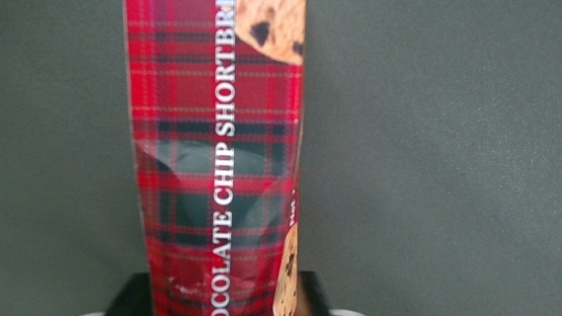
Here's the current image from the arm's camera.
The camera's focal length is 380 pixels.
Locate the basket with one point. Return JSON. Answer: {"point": null}
